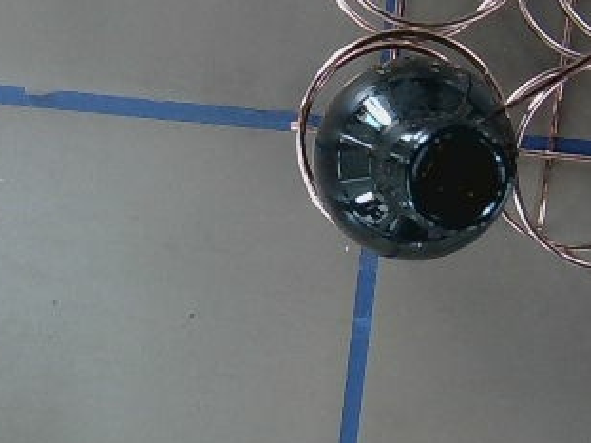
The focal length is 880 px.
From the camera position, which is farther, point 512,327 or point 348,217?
point 512,327

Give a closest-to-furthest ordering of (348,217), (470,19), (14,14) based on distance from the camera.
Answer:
(348,217) → (470,19) → (14,14)

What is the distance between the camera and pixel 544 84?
0.357 meters

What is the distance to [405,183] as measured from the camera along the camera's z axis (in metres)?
0.214

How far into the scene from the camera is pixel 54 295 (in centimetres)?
48.3

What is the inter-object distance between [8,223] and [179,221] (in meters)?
0.093

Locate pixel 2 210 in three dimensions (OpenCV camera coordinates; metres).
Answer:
(-0.158, -0.006, 0.478)

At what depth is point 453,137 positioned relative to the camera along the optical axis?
0.210 meters

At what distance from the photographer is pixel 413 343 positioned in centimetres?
47.8

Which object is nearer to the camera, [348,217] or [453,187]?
[453,187]

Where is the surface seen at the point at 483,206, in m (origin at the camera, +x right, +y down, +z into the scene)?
(0.046, -0.004, 0.212)

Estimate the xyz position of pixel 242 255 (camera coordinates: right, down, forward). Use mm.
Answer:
(-29, 19, 476)

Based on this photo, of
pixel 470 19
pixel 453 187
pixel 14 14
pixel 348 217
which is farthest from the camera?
pixel 14 14

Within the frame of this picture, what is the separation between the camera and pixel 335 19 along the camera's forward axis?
0.458m

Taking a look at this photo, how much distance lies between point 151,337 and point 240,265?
0.210 feet

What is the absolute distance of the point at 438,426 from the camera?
483 millimetres

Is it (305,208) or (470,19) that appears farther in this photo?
(305,208)

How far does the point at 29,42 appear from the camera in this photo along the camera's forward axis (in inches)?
18.35

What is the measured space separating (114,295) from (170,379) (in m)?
0.055

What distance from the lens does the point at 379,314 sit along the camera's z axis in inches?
18.76

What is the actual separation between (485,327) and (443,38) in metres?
0.179

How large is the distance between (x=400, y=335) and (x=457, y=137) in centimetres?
28.0

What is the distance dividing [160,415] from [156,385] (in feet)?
0.058
